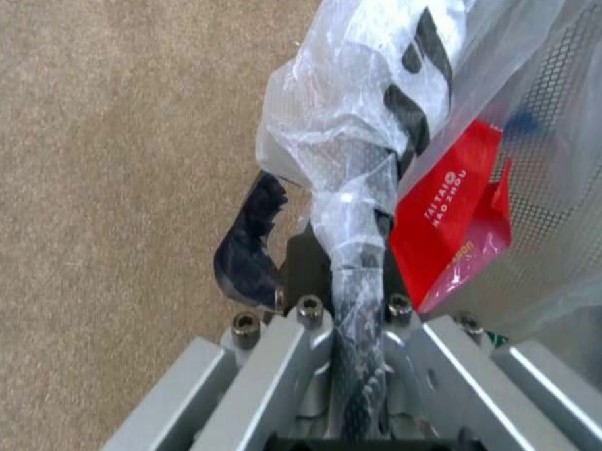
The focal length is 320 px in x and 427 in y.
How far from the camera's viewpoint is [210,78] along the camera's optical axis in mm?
440

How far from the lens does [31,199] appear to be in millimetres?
347

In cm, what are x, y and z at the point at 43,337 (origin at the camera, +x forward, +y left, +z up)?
(31.6, 25.6, -8.4)

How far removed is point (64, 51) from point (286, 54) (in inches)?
11.29

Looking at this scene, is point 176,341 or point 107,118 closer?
point 176,341

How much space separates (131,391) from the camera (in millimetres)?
323

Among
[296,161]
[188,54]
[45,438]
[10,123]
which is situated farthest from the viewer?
[188,54]

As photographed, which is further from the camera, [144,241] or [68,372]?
[144,241]

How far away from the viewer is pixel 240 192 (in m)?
0.41

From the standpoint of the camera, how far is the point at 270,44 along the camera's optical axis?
47.9 cm

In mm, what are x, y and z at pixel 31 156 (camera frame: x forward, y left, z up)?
(359, 303, 58)

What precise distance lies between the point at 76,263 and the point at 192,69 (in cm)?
23.2

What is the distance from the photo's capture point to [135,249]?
35.9cm

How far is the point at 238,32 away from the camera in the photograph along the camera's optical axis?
471 mm

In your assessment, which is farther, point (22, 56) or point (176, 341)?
point (22, 56)

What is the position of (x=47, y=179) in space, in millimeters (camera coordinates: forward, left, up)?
(356, 283, 39)

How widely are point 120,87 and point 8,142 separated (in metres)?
0.13

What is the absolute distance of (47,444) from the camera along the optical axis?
29.5 centimetres

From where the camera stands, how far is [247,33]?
1.558 ft

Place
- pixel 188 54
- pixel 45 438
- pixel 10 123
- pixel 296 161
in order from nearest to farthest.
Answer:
pixel 296 161
pixel 45 438
pixel 10 123
pixel 188 54

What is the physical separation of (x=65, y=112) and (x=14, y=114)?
5.0 centimetres

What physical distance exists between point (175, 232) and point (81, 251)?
9.7 centimetres

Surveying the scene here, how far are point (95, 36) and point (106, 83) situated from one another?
0.06 metres
